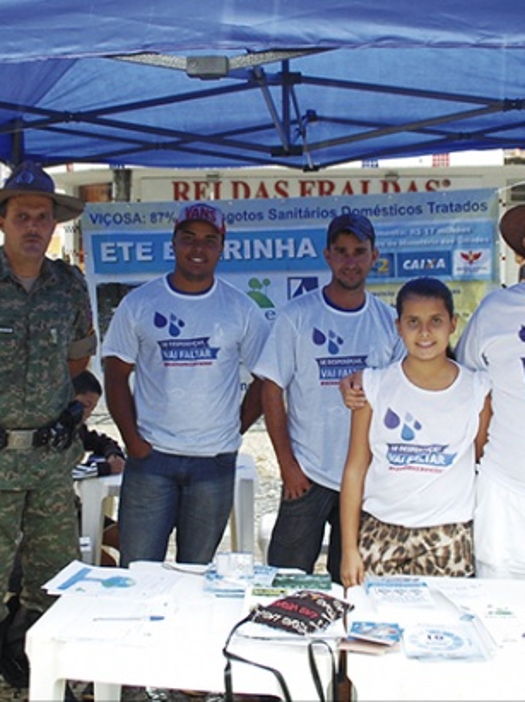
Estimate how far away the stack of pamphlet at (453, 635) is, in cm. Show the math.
Endpoints: (402, 639), (490, 639)
Actual size ≈ 19.6 cm
Apparent size = 490 − 402 = 88 px
Focal length ≈ 950 px
Distance = focal length × actual size ÷ apparent size = 950 × 19.6 ÷ 88 = 211.6 cm
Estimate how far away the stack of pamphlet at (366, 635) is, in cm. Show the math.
Endpoints: (341, 638), (400, 643)
Actual size ≈ 13.0 cm
Apparent size = √((400 − 341)² + (643 − 638)²) = 59 px
Distance = focal length × actual size ÷ apparent size = 950 × 13.0 ÷ 59 = 209.3 cm
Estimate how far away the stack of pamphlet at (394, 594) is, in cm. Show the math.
Endpoints: (365, 592), (431, 592)
Actual size ≈ 17.1 cm
Apparent size = 431 − 365 = 66 px
Distance = focal length × actual size ÷ apparent size = 950 × 17.1 ÷ 66 = 246.1 cm
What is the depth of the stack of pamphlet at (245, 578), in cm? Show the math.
Endpoints: (203, 574), (277, 574)
Actual size ≈ 20.0 cm
Apparent size = 277 − 203 = 74 px
Distance = focal length × actual size ÷ apparent size = 950 × 20.0 ÷ 74 = 256.8 cm
